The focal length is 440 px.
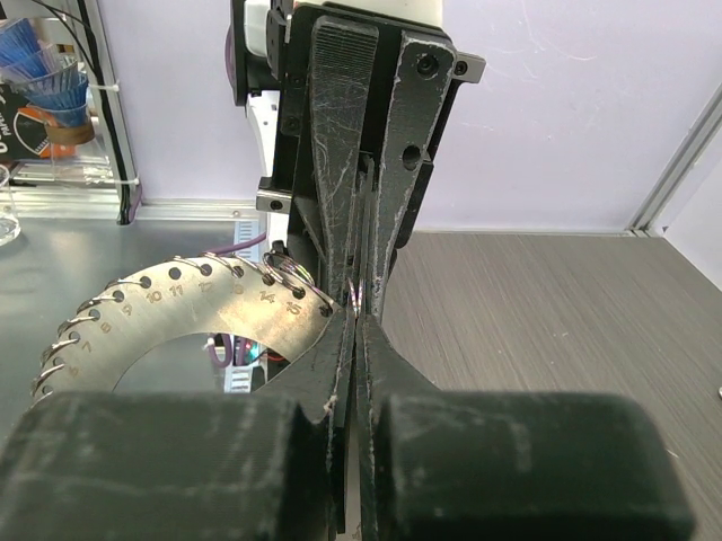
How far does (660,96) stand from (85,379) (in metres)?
0.93

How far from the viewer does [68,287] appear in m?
0.57

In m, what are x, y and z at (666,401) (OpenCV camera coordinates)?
(0.397, 0.173, 0.572)

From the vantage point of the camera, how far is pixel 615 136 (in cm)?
80.5

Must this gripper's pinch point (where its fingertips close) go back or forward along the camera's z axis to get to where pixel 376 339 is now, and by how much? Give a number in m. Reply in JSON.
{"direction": "back", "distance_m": 0.035}

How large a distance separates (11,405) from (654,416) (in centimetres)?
73.5

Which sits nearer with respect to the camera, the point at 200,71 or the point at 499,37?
the point at 200,71

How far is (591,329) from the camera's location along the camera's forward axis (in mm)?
657

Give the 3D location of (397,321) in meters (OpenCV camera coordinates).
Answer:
(0.049, 0.072, 0.614)

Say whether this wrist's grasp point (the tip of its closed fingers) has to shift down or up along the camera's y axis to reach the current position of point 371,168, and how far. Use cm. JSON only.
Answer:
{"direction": "up", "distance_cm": 5.5}

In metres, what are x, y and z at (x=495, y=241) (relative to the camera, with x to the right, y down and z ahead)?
(0.239, -0.051, 0.793)

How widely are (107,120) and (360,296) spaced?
2.050ft

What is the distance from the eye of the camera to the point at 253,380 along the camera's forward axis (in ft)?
1.64

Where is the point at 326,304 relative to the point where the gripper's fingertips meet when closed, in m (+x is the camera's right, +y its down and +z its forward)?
(-0.010, -0.006, 0.002)

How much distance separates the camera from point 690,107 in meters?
0.79

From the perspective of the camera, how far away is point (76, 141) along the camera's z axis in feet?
2.31

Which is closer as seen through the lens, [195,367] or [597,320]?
[195,367]

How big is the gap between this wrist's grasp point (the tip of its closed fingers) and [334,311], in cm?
0.8

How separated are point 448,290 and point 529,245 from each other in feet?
0.74

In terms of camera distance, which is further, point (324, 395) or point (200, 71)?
point (200, 71)

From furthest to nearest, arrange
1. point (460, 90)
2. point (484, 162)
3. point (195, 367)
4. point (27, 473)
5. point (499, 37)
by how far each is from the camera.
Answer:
1. point (484, 162)
2. point (460, 90)
3. point (499, 37)
4. point (195, 367)
5. point (27, 473)

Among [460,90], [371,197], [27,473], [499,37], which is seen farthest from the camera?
[460,90]

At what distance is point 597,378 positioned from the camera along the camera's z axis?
1.921 ft

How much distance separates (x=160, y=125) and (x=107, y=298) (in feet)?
1.92

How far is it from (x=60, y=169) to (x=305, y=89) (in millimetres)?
788

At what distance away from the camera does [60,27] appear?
21.42 inches

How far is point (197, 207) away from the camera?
72.5cm
